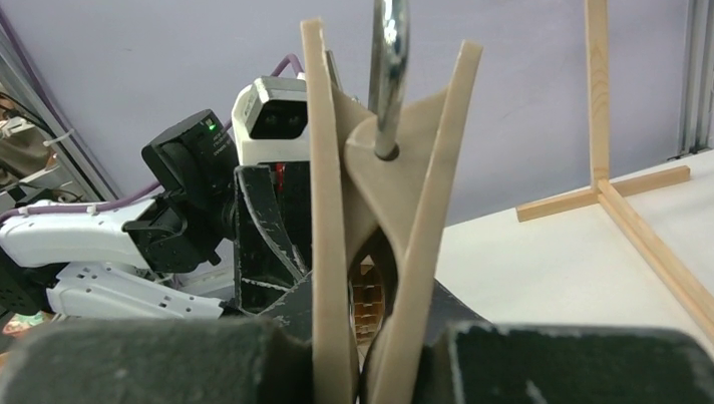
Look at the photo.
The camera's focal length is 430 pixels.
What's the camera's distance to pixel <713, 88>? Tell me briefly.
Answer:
Seen from the camera, pixel <713, 88> lies at a depth of 68.2 centimeters.
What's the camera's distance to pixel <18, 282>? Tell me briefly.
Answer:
Seen from the camera, pixel <18, 282> lies at a depth of 48.4 centimeters.
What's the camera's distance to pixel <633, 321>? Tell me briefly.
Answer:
Seen from the camera, pixel <633, 321> lies at a depth of 50.7 centimeters.
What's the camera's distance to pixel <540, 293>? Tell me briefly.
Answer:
Seen from the camera, pixel <540, 293> lies at a depth of 58.6 centimeters.
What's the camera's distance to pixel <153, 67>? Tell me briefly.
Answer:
Seen from the camera, pixel <153, 67> lies at a depth of 67.1 centimeters.
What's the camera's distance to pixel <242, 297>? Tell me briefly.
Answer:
Seen from the camera, pixel <242, 297> lies at a depth of 29.5 centimeters.
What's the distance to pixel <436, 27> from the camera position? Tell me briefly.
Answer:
The camera is separated from pixel <436, 27> by 65.0 centimeters.
